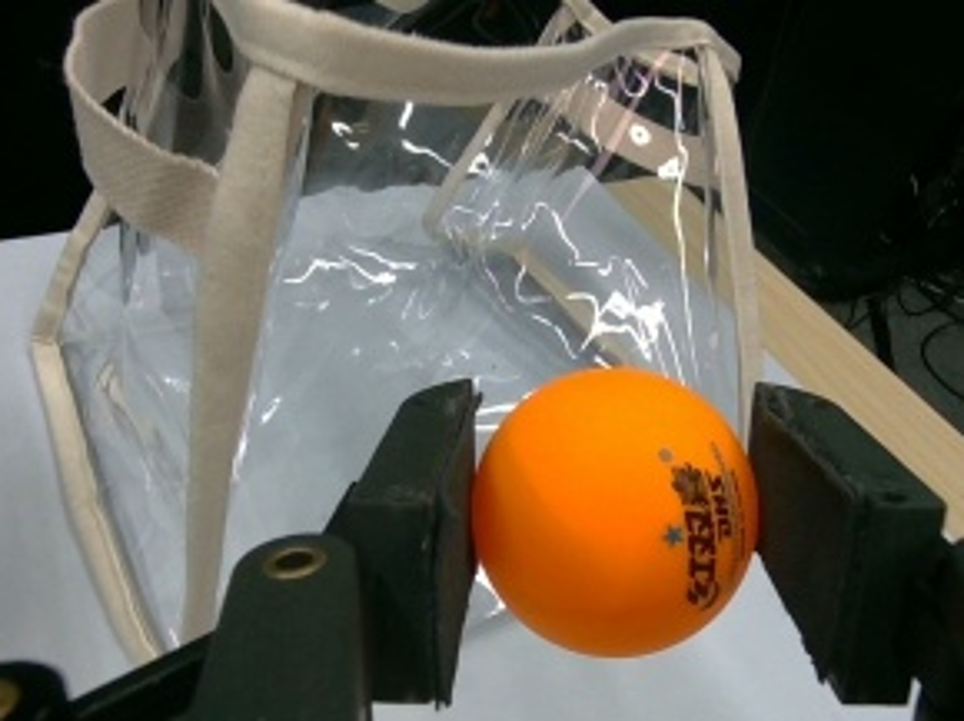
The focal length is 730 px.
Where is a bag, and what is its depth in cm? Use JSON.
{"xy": [400, 210], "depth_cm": 40.9}
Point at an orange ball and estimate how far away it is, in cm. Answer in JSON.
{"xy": [616, 513], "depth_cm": 7.6}
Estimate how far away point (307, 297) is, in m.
0.368
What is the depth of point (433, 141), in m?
0.384
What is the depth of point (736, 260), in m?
0.284
